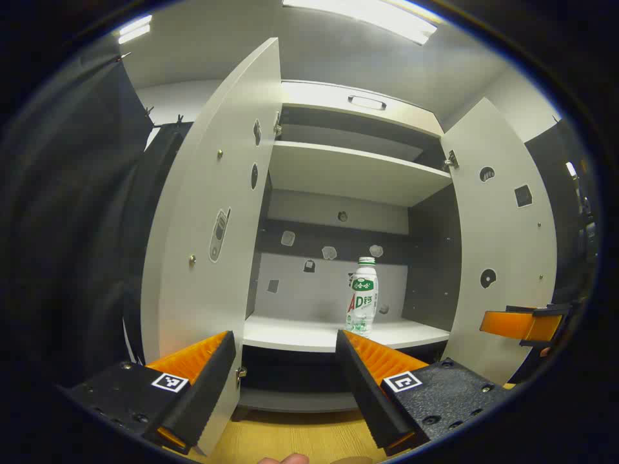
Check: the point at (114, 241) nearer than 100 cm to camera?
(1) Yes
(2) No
1
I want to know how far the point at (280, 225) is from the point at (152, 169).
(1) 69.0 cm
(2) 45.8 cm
1
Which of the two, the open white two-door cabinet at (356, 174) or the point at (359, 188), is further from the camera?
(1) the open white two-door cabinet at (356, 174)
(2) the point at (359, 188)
2
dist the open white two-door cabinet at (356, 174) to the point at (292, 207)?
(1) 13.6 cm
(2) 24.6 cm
2
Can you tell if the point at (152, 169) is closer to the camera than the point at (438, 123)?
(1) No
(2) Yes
1
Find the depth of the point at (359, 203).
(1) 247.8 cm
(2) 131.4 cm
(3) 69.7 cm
3
